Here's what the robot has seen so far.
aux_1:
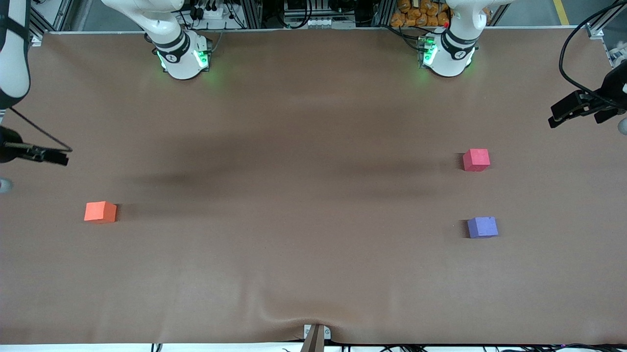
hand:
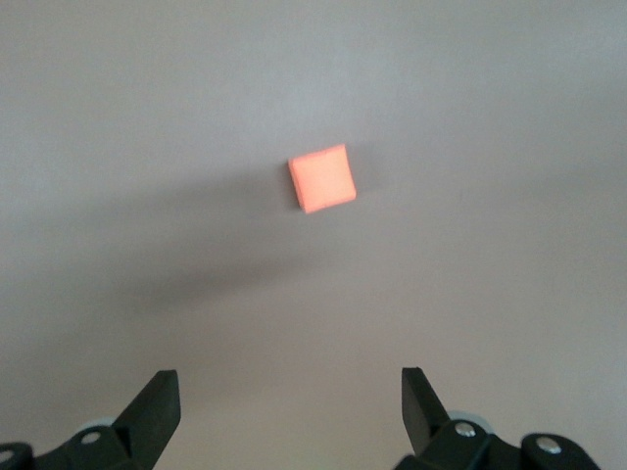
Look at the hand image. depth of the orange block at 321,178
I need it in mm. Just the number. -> 434
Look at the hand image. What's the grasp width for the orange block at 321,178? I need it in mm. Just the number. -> 68
